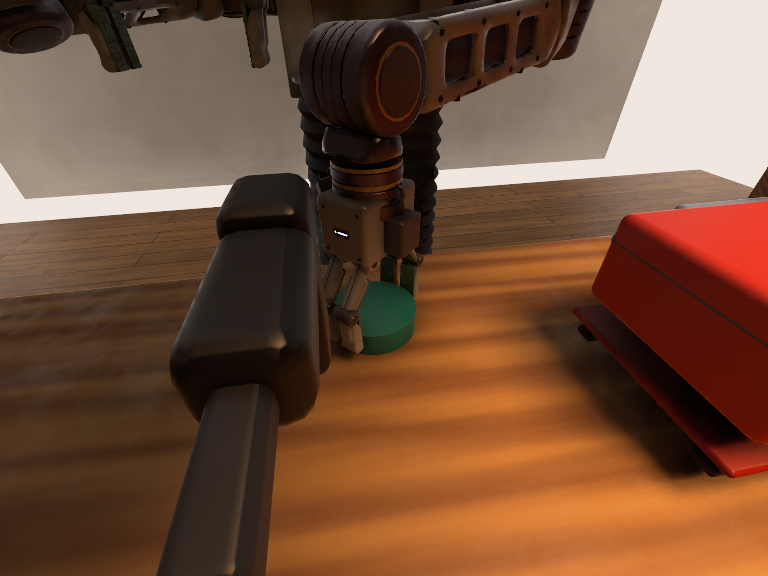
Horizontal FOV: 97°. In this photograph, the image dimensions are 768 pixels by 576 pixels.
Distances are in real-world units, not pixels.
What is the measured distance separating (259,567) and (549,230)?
2419 mm

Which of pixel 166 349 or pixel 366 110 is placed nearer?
pixel 366 110

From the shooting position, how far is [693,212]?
0.952ft

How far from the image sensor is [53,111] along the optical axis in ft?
8.021

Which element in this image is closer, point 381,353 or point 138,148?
point 381,353

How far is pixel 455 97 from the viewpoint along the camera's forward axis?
30.0cm

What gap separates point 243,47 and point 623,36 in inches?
118.50

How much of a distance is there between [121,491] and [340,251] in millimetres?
257

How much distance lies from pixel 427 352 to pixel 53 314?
47.5 cm

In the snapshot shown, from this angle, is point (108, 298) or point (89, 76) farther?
point (89, 76)

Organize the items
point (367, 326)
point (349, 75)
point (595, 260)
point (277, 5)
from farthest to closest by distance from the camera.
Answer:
point (277, 5) → point (595, 260) → point (367, 326) → point (349, 75)

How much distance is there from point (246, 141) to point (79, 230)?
1.324 meters

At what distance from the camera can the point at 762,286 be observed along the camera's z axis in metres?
0.207

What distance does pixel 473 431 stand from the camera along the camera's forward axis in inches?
11.74

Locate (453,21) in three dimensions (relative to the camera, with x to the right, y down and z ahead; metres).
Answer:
(0.053, -0.205, 0.260)

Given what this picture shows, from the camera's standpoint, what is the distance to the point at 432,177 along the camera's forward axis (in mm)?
777

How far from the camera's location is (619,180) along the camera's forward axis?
290.2 cm

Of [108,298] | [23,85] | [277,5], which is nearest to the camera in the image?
[108,298]

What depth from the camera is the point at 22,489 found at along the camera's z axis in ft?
0.869

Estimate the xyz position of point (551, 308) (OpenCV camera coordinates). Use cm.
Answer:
(21.2, 2.6, 42.9)

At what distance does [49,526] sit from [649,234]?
1.648 ft

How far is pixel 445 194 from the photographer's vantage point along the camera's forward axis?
2.703 m

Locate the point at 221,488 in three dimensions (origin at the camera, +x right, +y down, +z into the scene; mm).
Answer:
(-42, 52, 88)
